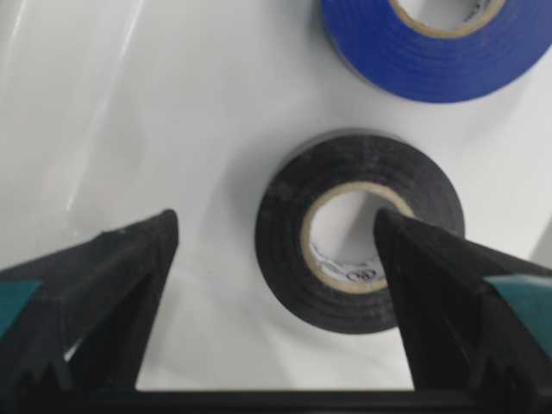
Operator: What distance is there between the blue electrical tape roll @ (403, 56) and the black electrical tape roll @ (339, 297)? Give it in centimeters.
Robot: roughly 7.9 centimetres
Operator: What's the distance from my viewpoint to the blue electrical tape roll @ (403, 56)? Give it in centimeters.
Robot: roughly 16.7 centimetres
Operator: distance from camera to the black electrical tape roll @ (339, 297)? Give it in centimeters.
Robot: roughly 18.2 centimetres
